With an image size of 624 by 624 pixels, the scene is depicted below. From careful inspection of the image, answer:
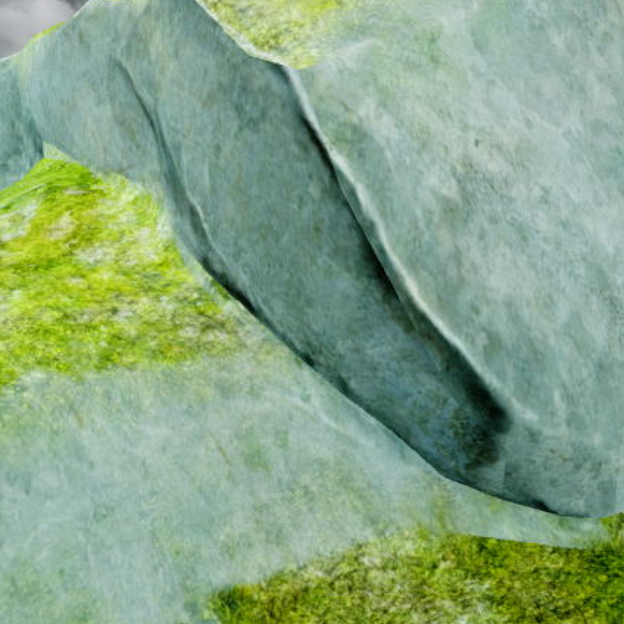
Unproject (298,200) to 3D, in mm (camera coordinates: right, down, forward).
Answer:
(-39, -272, 1181)

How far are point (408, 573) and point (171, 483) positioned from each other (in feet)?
2.06

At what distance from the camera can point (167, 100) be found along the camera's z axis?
1.61 metres

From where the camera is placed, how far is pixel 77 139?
2427 millimetres

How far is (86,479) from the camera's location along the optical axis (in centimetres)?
100

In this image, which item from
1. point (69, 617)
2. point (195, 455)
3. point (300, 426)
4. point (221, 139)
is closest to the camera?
point (69, 617)

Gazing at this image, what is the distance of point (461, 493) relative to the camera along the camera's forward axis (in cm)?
127

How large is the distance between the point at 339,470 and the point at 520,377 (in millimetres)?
519

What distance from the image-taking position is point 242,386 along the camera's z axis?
1266 millimetres

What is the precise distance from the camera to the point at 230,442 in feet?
3.91

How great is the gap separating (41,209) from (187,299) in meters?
0.89

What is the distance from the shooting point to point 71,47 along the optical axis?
233 centimetres

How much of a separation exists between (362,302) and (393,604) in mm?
710

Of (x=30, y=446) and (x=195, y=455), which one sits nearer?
(x=30, y=446)

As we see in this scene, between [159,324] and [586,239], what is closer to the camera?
[586,239]

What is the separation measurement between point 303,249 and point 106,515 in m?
0.78

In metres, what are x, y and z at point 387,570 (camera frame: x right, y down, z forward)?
(0.19, 0.65, 1.16)

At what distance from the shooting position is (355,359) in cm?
123

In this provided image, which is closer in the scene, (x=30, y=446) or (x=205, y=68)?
(x=30, y=446)

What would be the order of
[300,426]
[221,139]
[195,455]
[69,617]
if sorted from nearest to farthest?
1. [69,617]
2. [195,455]
3. [300,426]
4. [221,139]

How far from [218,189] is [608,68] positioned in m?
1.06

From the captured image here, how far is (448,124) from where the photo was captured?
114 centimetres

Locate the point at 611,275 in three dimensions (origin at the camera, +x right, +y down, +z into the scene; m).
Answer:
(0.70, -0.08, 1.17)
